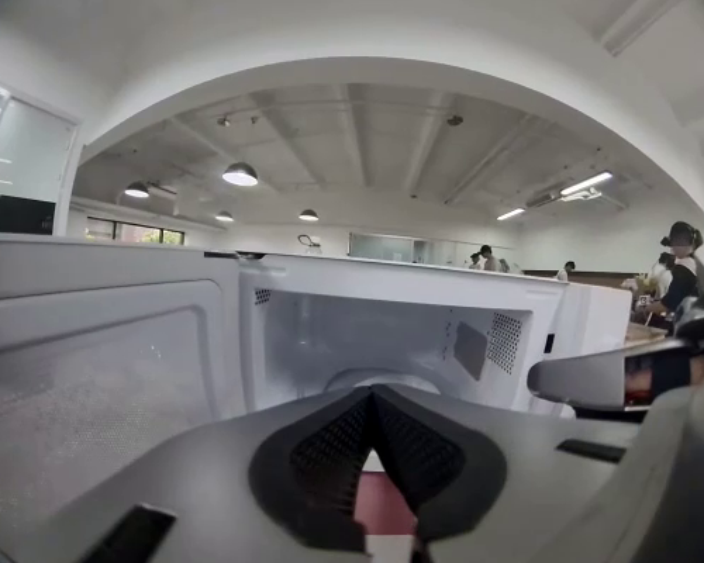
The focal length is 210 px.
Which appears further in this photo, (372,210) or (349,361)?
(372,210)

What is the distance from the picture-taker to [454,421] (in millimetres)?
63

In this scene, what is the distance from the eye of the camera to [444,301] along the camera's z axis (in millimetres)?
179

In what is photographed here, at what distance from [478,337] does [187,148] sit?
4.728 metres

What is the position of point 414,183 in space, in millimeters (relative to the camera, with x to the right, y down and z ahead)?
(1340, -2123, 4241)

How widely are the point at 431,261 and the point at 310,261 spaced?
210.14 inches

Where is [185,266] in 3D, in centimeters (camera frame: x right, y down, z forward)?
(-11.1, -1.0, 12.1)

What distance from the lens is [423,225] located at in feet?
16.307

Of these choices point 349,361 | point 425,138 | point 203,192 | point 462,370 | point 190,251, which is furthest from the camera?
point 203,192

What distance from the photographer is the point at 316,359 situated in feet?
1.372

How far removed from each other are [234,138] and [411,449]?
425.2cm

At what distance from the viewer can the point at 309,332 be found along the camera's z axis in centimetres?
43.8

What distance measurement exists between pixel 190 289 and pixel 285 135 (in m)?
3.880

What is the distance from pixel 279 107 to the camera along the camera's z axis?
2.400 metres

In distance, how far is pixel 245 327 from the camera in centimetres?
19.3

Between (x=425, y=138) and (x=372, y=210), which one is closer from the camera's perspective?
(x=425, y=138)

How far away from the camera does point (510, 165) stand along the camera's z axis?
2896 millimetres

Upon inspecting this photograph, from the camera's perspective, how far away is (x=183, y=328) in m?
0.128

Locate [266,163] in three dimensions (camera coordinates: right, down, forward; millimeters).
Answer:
(-1717, -2349, 3799)

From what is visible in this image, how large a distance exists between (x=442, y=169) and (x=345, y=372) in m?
4.293

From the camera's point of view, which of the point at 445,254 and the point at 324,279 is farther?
the point at 445,254

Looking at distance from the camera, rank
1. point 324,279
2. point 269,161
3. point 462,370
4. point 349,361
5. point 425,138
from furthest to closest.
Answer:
point 269,161 > point 425,138 > point 349,361 > point 462,370 > point 324,279

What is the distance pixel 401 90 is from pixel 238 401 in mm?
3128
